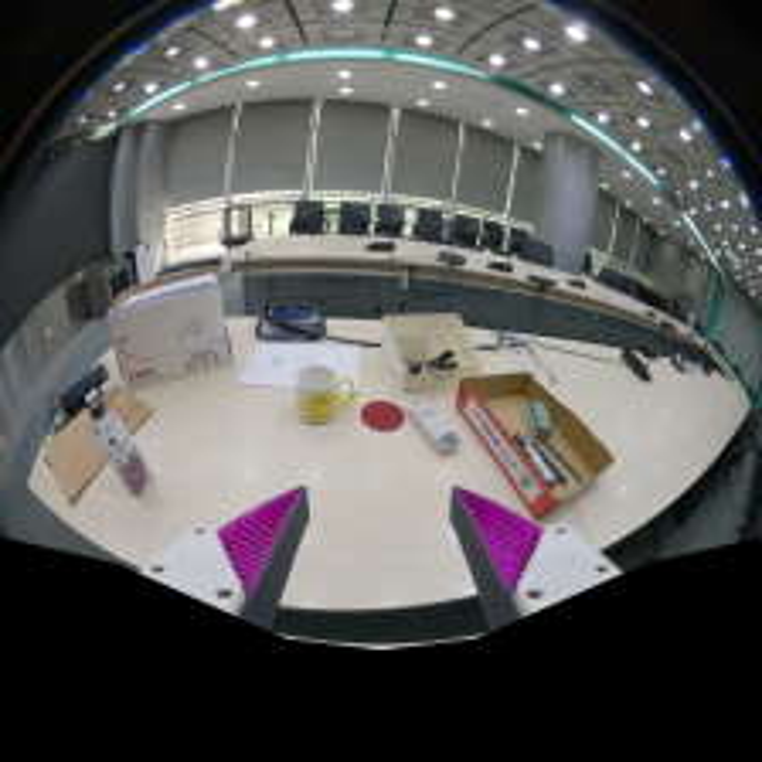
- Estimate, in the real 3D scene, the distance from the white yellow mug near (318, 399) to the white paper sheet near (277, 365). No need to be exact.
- 0.24 m.
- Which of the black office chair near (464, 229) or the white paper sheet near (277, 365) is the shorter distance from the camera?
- The white paper sheet.
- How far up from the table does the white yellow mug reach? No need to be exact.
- 0.09 m.
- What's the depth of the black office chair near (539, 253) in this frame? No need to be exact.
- 3.07 m.
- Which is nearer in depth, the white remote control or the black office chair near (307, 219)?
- The white remote control.
